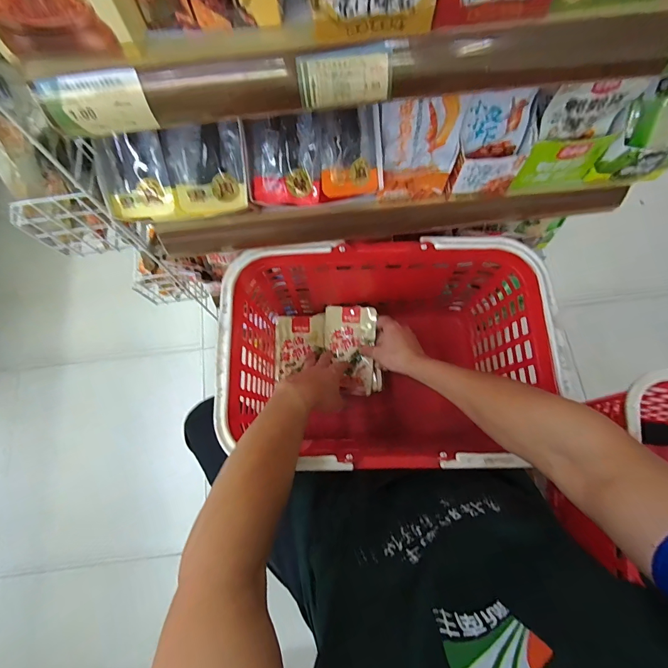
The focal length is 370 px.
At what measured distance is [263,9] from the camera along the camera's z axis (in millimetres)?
252

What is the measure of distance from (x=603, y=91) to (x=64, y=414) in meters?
1.559

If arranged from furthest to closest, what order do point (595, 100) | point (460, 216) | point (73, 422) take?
1. point (73, 422)
2. point (460, 216)
3. point (595, 100)

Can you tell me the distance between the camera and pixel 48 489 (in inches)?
46.84

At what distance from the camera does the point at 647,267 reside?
143.2cm

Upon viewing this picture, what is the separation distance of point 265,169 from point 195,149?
69 millimetres

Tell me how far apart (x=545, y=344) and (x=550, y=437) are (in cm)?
15.7

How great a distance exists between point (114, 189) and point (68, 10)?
165 mm

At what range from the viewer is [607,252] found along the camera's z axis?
4.697 ft

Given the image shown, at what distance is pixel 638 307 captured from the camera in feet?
4.910

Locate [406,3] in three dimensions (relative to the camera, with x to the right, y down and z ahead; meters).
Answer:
(0.047, -0.216, 0.241)

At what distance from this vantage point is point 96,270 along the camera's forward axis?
1230 millimetres

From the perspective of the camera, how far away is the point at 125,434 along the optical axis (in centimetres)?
125.7

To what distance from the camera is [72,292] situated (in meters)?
1.240

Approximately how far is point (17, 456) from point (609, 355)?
2079mm

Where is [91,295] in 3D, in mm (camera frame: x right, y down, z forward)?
(-822, -131, 1251)

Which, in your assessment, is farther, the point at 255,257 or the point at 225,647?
the point at 255,257

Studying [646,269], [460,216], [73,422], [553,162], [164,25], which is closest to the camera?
[164,25]

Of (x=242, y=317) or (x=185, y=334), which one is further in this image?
(x=185, y=334)

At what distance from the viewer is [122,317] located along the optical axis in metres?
1.271

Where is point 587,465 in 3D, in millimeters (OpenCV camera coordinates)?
(226, 117, 328)

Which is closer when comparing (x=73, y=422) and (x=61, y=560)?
(x=61, y=560)

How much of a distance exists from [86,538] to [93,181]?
4.068 feet
